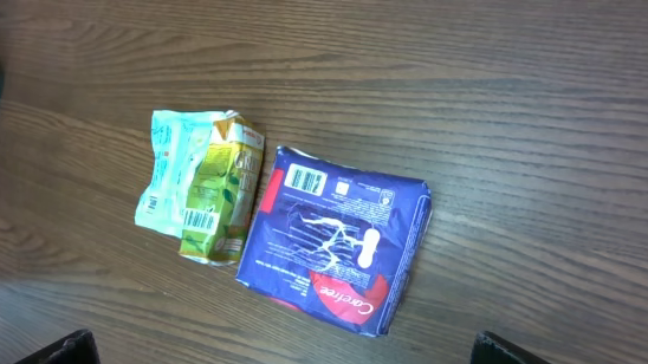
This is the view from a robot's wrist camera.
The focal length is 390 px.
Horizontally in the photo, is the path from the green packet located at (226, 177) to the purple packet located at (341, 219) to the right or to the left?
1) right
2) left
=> 1)
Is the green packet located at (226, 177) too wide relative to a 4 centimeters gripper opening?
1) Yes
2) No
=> 1)
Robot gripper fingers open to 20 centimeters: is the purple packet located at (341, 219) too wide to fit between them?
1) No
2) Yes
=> 1)
